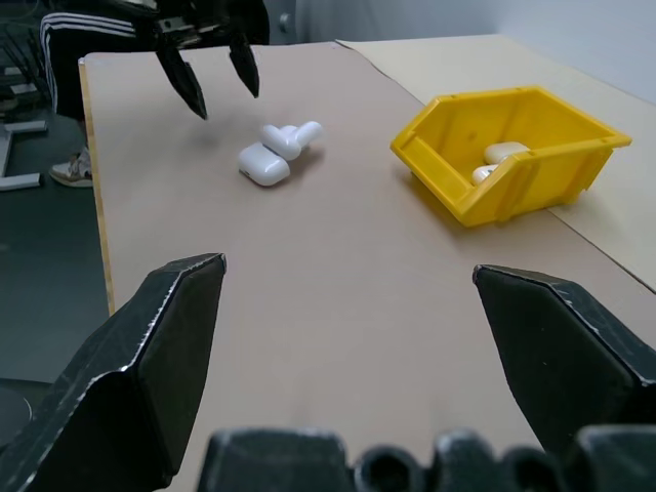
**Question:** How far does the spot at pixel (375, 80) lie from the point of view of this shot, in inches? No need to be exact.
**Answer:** 23 in

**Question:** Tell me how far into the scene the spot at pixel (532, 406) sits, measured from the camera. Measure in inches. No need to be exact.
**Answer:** 3 in

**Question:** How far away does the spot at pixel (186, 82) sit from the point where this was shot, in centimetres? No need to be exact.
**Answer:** 38 cm

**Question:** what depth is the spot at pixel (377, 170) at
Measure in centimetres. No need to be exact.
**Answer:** 40 cm

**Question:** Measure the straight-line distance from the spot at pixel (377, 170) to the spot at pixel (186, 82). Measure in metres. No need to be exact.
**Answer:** 0.20 m

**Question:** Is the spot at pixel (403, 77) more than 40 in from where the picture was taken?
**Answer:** no

